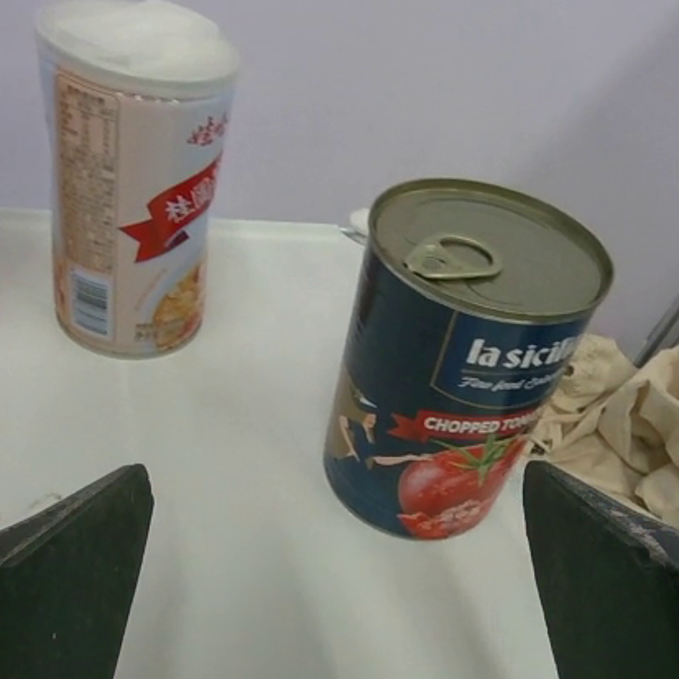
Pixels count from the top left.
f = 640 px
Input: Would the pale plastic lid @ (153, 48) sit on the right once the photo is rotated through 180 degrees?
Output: Yes.
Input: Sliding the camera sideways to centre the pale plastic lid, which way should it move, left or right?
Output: Left.
